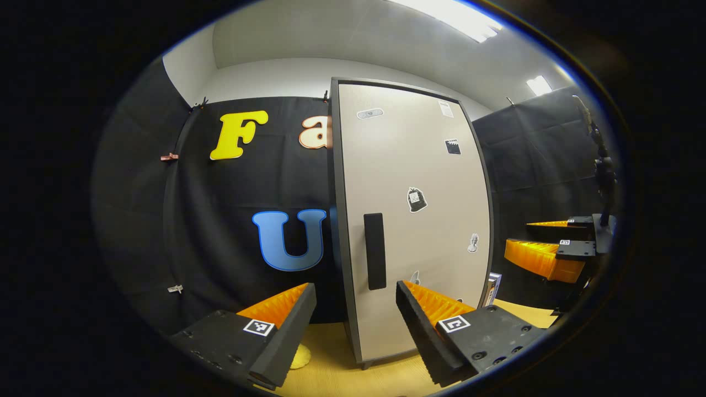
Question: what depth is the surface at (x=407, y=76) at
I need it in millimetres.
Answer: 1284 millimeters.

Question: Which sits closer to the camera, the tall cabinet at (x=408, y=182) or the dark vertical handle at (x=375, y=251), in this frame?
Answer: The dark vertical handle.

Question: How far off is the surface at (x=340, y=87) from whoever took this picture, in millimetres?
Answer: 347 millimeters.

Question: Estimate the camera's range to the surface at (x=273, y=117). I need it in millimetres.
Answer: 813 millimeters.

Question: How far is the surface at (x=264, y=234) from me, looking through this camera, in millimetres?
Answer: 679 millimeters.

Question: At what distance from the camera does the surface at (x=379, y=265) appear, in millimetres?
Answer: 260 millimeters.

